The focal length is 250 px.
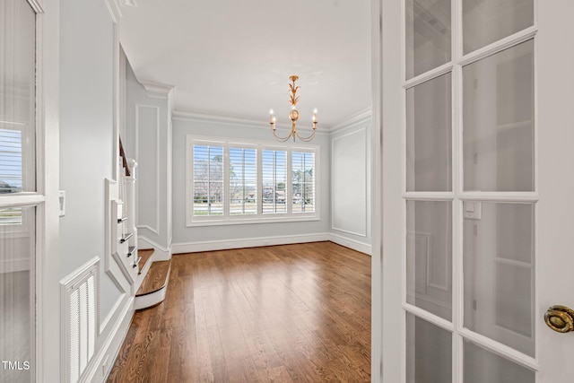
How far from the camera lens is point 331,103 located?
450cm

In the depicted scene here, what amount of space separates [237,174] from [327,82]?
2.72m

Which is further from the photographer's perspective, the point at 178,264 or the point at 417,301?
the point at 178,264

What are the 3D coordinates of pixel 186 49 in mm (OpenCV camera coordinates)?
(-1145, -1608, 2781)

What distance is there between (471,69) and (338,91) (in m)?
3.33

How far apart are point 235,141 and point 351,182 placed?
269 cm

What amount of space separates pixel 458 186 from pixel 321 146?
17.5 feet

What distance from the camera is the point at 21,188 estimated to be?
774mm

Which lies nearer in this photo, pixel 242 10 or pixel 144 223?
pixel 242 10

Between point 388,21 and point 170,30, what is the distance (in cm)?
226

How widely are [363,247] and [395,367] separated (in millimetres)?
4022

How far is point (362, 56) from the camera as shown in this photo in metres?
2.86

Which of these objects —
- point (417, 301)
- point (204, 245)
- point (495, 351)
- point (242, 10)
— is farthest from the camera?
point (204, 245)

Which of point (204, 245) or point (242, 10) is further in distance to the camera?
point (204, 245)

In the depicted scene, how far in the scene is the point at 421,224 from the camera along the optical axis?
1.02 m

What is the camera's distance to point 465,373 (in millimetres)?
860

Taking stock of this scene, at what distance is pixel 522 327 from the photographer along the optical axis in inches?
29.1

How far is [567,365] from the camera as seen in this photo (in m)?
0.64

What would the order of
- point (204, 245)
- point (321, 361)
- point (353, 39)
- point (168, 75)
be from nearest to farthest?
point (321, 361), point (353, 39), point (168, 75), point (204, 245)

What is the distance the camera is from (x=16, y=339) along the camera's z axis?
77 centimetres

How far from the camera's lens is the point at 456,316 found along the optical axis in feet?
2.88

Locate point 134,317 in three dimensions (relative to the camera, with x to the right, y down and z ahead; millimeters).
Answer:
(-1516, 1254, 2430)

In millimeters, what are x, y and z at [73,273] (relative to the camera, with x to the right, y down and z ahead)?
(-1106, 424, 1272)
